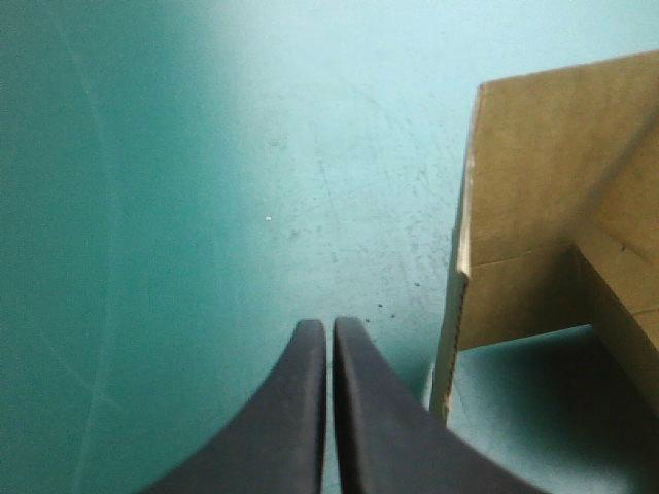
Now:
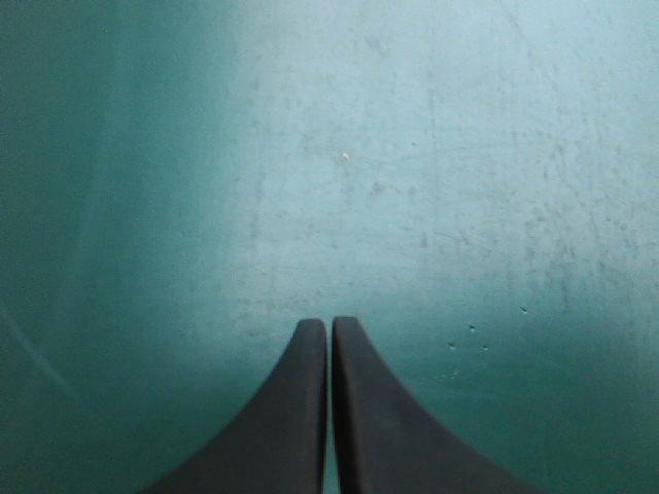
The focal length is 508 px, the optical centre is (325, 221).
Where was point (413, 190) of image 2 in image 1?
[320, 228]
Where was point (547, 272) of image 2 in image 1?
[430, 255]
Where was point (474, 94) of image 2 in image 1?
[351, 154]
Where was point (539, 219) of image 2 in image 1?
[416, 223]
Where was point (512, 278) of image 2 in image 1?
[404, 266]
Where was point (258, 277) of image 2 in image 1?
[222, 310]
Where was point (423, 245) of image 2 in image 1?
[334, 261]
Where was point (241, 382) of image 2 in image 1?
[222, 378]
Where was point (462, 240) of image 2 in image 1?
[362, 250]
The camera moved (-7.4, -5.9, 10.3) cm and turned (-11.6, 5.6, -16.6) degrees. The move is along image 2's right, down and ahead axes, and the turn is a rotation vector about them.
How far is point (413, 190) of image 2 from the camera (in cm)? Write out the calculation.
In image 1: (320, 228)
Lens distortion: small
Corrected for the turn = (320, 228) rotated by (11.6, -5.6, 16.6) degrees = (283, 116)
Disparity in x = 283 - 413 = -130 px
Pixels from centre = 283 - 325 = -42 px
Depth = (focal length × move right - pixels from centre × move ahead) / disparity = (508 × (-7.4) - (-42) × 10.3) / (-130) = (-3759.2 - (-432.6)) / (-130) = -3326.6 / (-130) = 25.6 cm
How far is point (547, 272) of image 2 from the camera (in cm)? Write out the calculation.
In image 1: (430, 255)
Lens distortion: small
Corrected for the turn = (430, 255) rotated by (11.6, -5.6, 16.6) degrees = (381, 175)
Disparity in x = 381 - 547 = -166 px
Pixels from centre = 381 - 325 = 56 px
Depth = (focal length × move right - pixels from centre × move ahead) / disparity = (508 × (-7.4) - 56 × 10.3) / (-166) = (-3759.2 - 576.8) / (-166) = -4336 / (-166) = 26.1 cm
